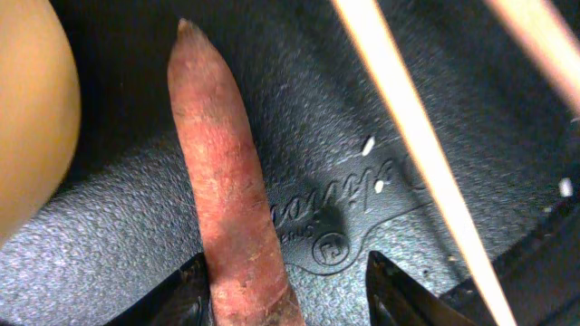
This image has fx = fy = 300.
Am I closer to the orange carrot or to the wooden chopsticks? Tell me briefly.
It's the orange carrot that's closer.
